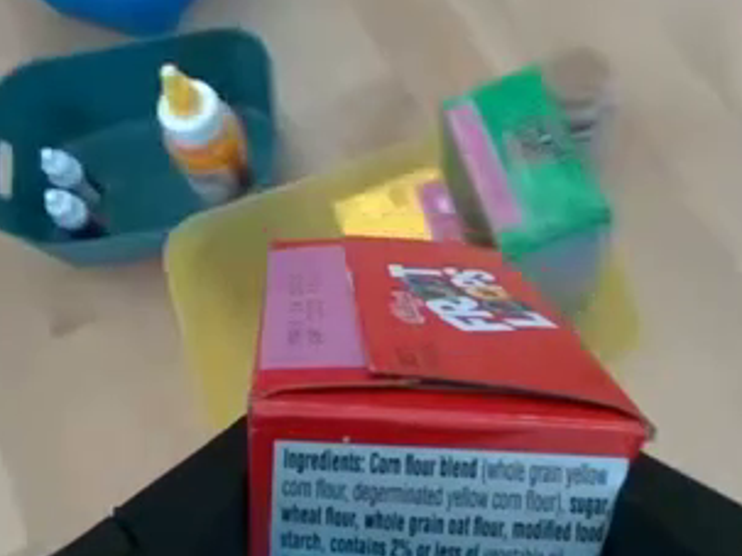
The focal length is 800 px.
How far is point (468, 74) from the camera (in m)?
0.45
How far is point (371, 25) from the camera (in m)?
0.47
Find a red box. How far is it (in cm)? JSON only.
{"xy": [434, 481], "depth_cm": 8.2}
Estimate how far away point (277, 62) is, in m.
0.47
